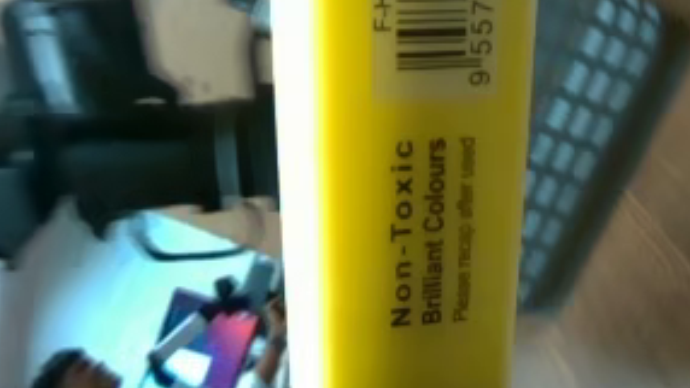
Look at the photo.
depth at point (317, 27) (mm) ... 71
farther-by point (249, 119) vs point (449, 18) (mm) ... 351
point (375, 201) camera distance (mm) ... 76
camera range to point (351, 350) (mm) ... 80
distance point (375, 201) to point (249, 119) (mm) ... 352
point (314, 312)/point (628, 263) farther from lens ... point (628, 263)
